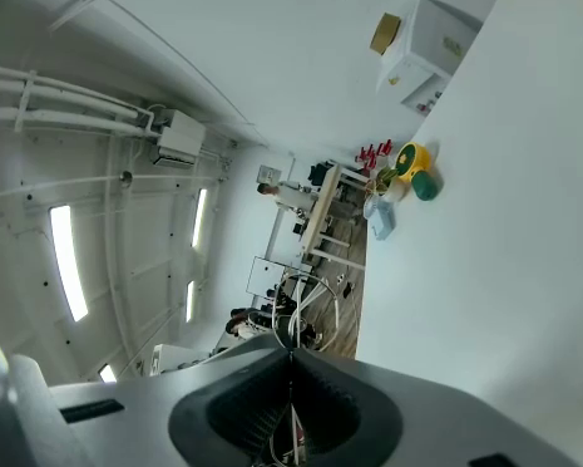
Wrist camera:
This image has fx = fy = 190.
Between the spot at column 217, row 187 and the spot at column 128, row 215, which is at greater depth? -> spot at column 217, row 187
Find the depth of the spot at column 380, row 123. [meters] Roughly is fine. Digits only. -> 1.5
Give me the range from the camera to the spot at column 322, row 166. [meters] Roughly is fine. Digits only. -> 4.5
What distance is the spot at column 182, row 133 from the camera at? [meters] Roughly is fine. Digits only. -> 2.5
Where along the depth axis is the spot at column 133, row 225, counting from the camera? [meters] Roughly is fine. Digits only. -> 2.7
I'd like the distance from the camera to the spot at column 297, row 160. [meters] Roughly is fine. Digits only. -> 4.9
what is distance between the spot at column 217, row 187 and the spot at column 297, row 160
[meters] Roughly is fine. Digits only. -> 2.2
